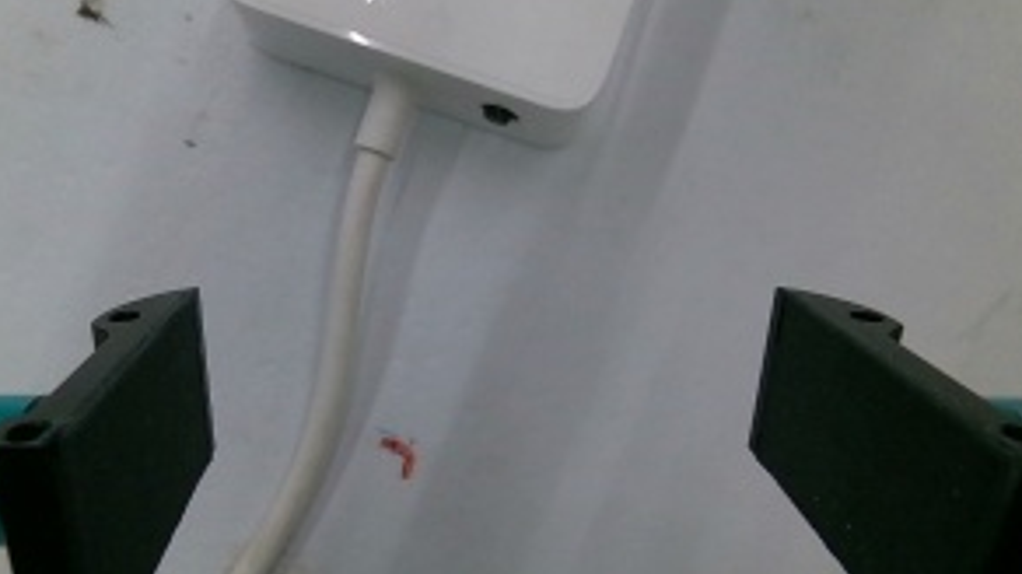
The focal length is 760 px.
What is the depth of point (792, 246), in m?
0.184
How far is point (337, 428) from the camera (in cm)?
18.5
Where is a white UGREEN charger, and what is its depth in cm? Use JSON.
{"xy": [470, 1], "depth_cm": 15.9}
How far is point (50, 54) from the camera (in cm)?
19.3
